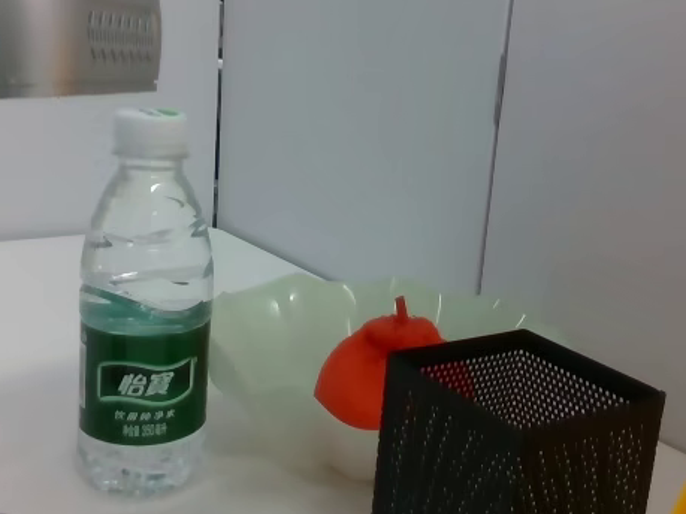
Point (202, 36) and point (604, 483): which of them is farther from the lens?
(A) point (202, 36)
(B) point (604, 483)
A
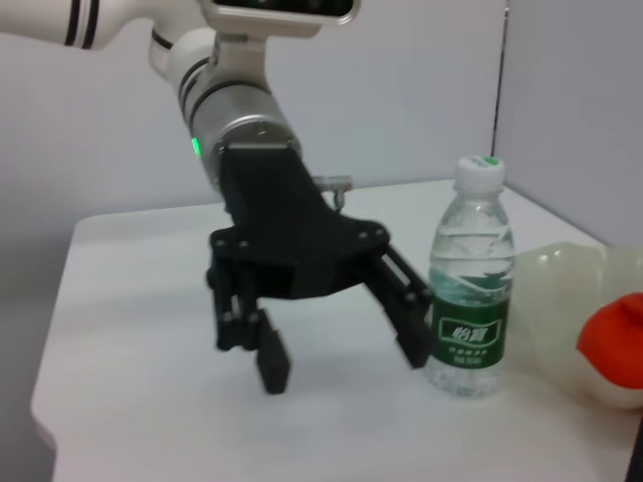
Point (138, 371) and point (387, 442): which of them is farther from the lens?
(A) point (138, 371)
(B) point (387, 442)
A
